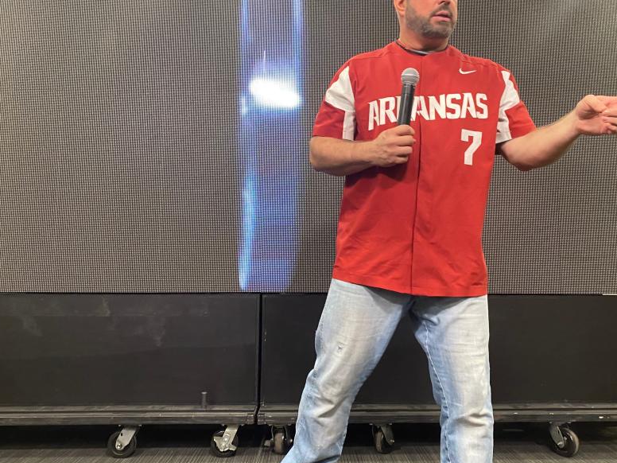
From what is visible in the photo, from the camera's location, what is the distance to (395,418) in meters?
1.70

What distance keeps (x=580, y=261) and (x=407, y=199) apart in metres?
1.18

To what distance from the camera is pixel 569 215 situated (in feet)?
5.96

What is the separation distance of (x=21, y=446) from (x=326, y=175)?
1.65 metres

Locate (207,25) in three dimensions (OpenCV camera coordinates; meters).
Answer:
(-0.42, -0.86, 1.87)

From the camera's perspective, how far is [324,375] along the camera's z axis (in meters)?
1.08

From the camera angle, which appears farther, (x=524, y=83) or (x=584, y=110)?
(x=524, y=83)

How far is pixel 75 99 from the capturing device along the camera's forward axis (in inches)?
75.0

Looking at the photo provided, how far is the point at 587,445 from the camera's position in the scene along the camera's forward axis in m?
1.78

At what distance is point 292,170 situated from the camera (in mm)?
1846

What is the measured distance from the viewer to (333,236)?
1824mm

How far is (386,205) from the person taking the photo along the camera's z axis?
107 cm

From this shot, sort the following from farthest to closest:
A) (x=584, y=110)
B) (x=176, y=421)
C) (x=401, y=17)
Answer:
(x=176, y=421)
(x=401, y=17)
(x=584, y=110)

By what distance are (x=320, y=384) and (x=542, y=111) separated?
149 cm

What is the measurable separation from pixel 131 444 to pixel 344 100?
4.94 feet

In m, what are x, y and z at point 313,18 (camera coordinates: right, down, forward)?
(0.02, -0.89, 1.85)

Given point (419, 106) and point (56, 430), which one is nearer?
point (419, 106)

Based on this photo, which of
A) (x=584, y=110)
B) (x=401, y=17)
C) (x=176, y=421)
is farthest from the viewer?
(x=176, y=421)

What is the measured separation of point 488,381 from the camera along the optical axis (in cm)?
101

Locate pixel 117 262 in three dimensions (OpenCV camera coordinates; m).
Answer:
(-0.78, 0.13, 1.88)

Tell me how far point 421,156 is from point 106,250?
1.40 meters

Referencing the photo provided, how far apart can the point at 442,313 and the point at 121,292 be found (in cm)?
136

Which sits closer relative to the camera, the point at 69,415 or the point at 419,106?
the point at 419,106
